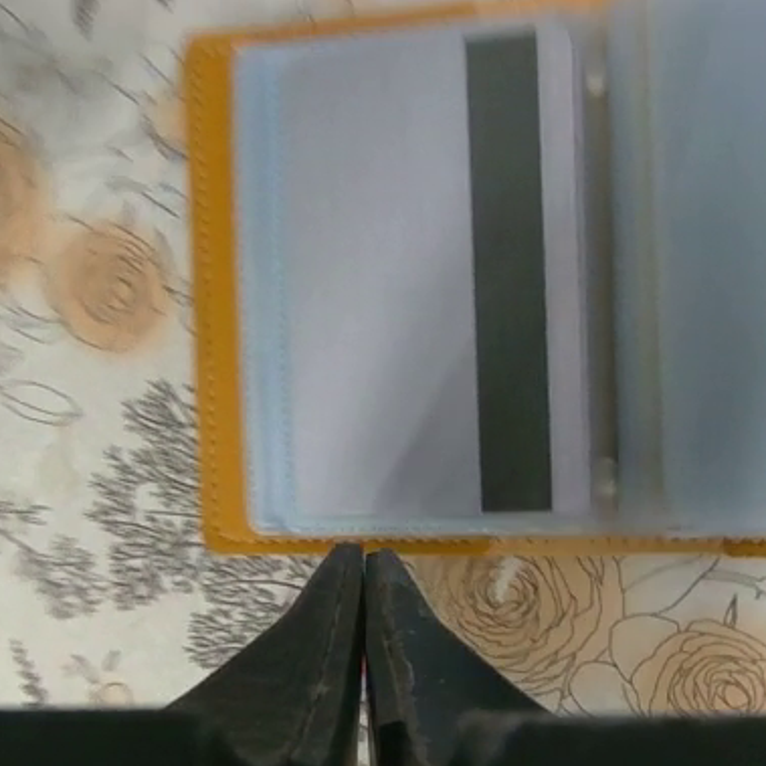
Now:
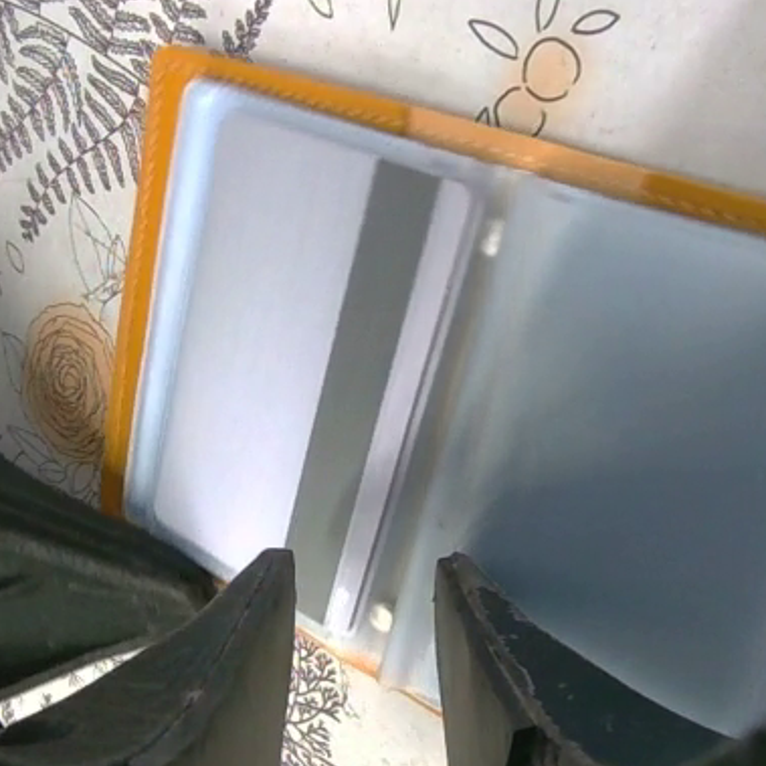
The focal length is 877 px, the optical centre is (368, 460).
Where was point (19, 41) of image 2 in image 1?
out of view
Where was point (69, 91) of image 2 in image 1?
out of view
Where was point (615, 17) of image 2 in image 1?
out of view
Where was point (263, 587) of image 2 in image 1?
on the gripper
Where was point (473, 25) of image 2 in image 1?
out of view
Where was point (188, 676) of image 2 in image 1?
on the gripper
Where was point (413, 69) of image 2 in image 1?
out of view
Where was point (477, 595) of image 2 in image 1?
on the gripper
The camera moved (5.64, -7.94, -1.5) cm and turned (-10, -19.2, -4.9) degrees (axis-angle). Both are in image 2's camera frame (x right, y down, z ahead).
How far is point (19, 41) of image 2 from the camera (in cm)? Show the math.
Same point in image 1: out of view, so can't triangulate
Estimated depth ≈ 20.2 cm
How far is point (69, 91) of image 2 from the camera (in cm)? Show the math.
Same point in image 1: out of view, so can't triangulate
Estimated depth ≈ 19.5 cm
